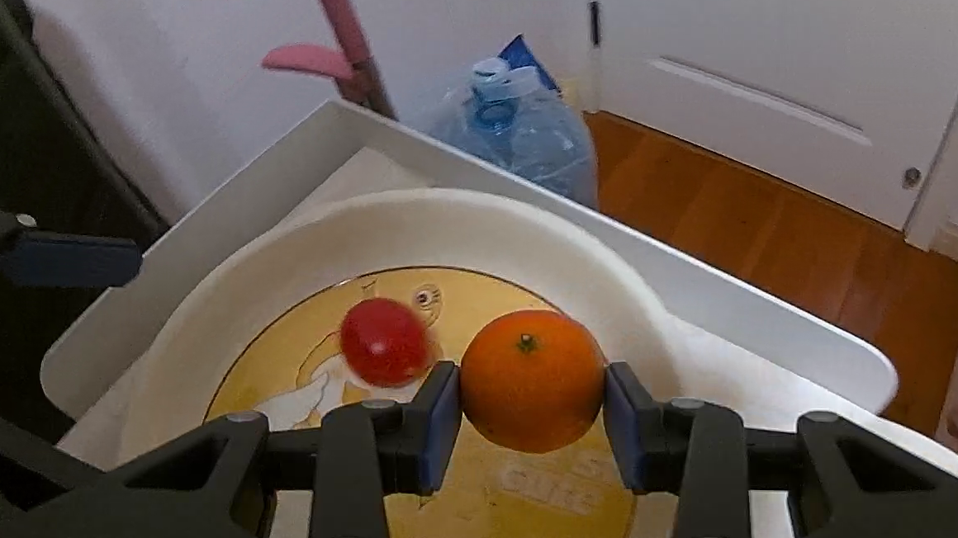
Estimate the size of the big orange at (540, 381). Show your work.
True size ≈ 3.1 cm
Edges: (460, 381), (603, 381)
Apparent size = 603 - 460 = 143 px
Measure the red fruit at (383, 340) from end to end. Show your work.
True size ≈ 3.2 cm
Edges: (360, 302), (408, 381)
Apparent size = sqrt((408 - 360)^2 + (381 - 302)^2) = 92 px
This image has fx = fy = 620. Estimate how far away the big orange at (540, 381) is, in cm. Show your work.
Distance = focal length * true size / apparent size = 620 * 3.1 / 143 = 13.4 cm
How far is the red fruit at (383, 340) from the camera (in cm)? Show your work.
Distance = focal length * true size / apparent size = 620 * 3.2 / 92 = 21.6 cm
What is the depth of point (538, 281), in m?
0.228
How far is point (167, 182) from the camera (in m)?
0.676
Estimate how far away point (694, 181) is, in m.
1.285
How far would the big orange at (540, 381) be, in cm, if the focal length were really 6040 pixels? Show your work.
Distance = focal length * true size / apparent size = 6040 * 3.1 / 143 = 130.9 cm
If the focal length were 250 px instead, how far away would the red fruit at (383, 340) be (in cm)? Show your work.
Distance = focal length * true size / apparent size = 250 * 3.2 / 92 = 8.7 cm
